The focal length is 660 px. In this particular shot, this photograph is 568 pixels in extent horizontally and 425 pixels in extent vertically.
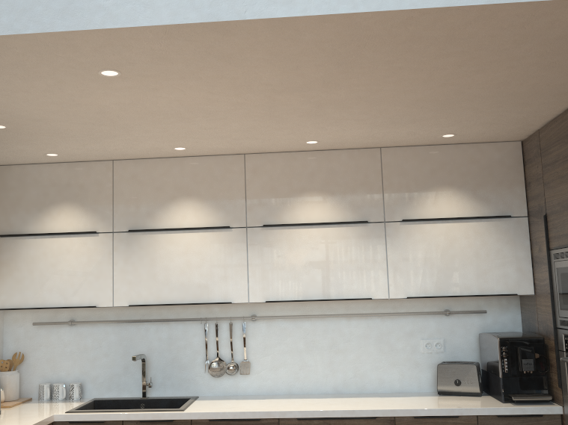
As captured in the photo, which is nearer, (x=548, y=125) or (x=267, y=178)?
(x=548, y=125)

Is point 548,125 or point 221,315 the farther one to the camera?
point 221,315

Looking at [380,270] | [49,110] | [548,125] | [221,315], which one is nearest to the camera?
[49,110]

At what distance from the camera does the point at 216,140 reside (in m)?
3.83

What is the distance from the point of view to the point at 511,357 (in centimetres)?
388

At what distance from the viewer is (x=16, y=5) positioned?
2.20m

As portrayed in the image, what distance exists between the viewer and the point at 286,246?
4147mm

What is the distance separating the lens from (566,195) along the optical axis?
350 cm

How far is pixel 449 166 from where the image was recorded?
164 inches

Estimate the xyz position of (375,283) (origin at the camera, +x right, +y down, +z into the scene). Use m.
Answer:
(0.56, 0.43, 4.10)

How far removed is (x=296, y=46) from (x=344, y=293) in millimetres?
2035

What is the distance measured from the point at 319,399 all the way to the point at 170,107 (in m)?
2.07

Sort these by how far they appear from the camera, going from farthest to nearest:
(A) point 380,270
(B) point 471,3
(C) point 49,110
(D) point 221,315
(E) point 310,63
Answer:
(D) point 221,315
(A) point 380,270
(C) point 49,110
(E) point 310,63
(B) point 471,3

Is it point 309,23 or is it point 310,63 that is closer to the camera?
point 309,23

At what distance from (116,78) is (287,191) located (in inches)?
67.6

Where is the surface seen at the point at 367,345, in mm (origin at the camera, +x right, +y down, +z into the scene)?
(545, 868, 4369)

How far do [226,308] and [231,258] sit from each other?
1.51ft

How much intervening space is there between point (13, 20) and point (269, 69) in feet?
3.19

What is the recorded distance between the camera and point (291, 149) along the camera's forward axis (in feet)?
13.6

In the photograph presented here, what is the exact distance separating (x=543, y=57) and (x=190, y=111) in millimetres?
1585

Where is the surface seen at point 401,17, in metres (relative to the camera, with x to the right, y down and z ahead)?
(0.39, -0.64, 2.20)

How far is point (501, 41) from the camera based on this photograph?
2458 mm

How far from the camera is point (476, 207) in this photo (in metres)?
4.13
